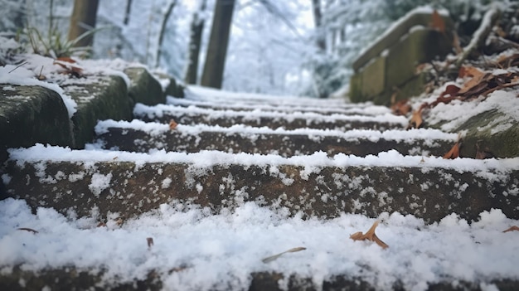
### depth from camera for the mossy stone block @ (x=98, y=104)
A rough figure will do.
about 113 centimetres

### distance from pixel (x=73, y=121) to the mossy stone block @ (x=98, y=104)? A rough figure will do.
about 14 centimetres

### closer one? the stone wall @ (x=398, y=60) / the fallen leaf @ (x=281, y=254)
the fallen leaf

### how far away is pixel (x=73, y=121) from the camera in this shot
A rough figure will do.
about 100 centimetres

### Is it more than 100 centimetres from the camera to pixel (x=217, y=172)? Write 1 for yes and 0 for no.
0

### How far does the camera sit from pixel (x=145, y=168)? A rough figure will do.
about 81 centimetres

